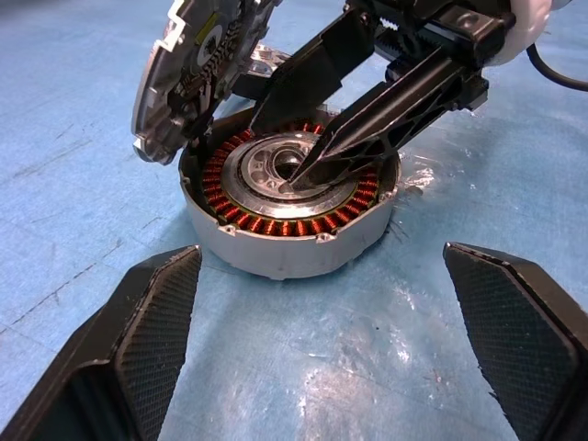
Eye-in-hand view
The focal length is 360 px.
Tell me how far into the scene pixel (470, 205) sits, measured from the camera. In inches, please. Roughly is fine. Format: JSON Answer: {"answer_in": 7}
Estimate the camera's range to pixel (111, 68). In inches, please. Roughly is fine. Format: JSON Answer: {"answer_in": 12}
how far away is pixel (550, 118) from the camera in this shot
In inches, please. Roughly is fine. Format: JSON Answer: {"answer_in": 9}
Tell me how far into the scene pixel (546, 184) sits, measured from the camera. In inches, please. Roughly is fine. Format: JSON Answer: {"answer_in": 8}
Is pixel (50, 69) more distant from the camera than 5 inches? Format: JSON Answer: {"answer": true}
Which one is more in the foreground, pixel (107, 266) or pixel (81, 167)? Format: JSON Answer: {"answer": "pixel (107, 266)"}
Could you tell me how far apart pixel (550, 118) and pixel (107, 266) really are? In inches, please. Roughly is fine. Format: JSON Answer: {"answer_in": 11}
